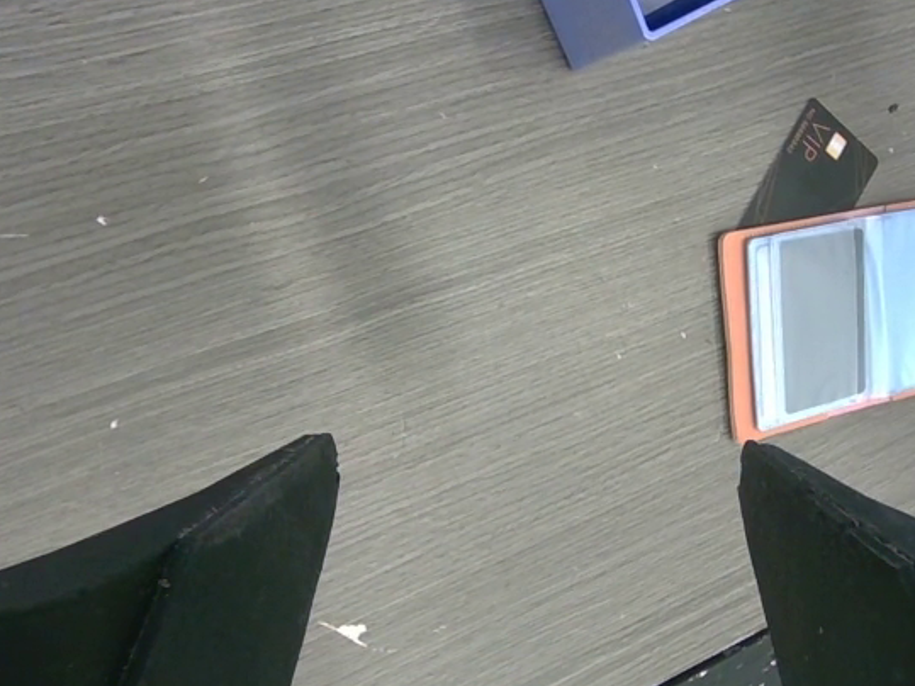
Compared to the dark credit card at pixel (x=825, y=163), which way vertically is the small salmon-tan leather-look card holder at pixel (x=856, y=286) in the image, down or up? Down.
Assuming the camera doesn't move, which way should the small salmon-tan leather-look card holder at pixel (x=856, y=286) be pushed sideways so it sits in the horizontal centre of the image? Left.
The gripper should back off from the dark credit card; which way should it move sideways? Left.
